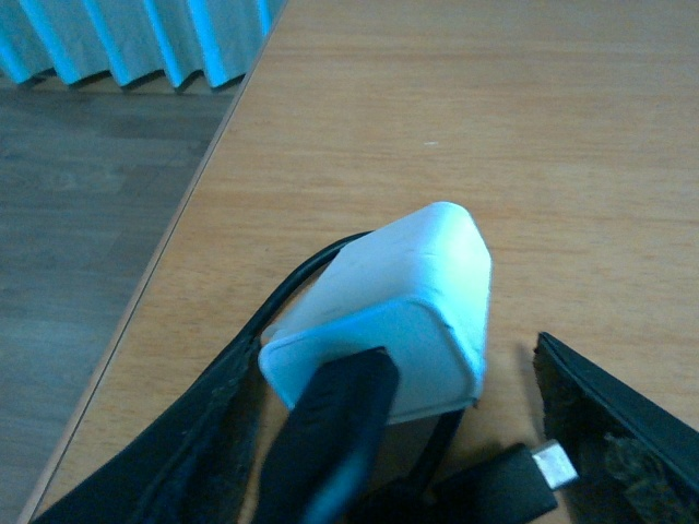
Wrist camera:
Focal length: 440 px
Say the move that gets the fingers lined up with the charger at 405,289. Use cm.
right by 0.1 centimetres, up by 2.7 centimetres
